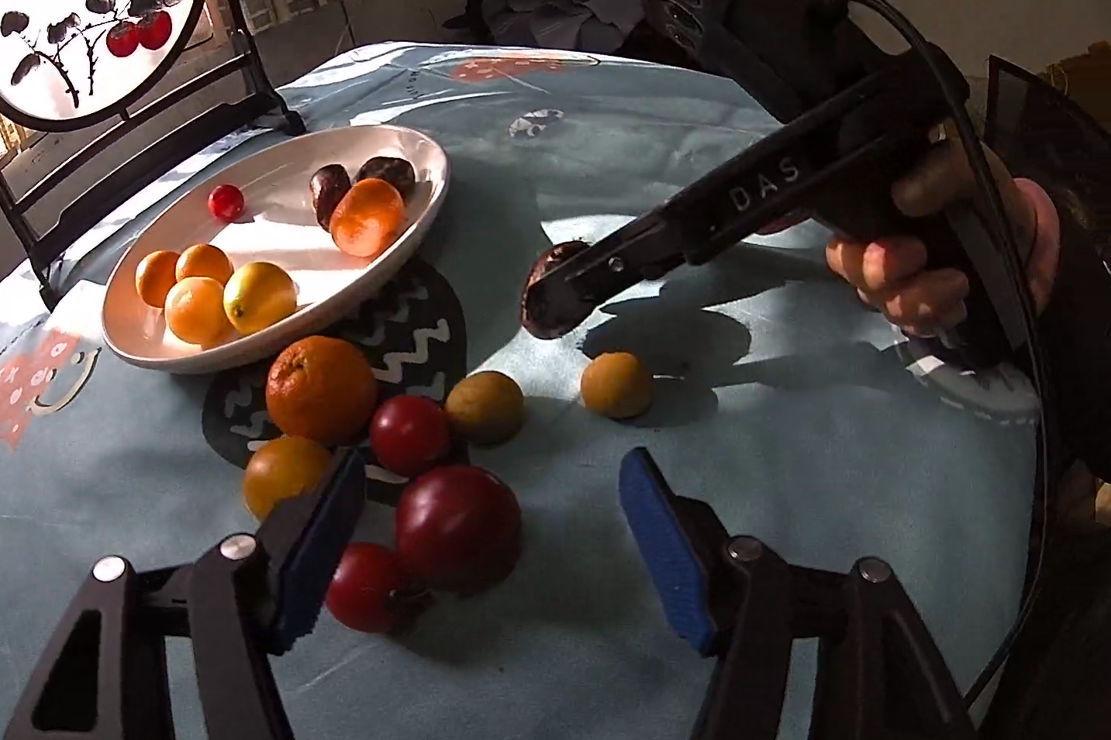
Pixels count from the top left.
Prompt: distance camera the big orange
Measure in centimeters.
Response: The camera is 17.2 centimeters from the big orange.

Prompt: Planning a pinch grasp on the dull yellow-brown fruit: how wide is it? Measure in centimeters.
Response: Best guess: 2.9 centimeters.

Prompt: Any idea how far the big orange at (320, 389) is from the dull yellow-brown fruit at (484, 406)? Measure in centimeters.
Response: 6.2 centimeters

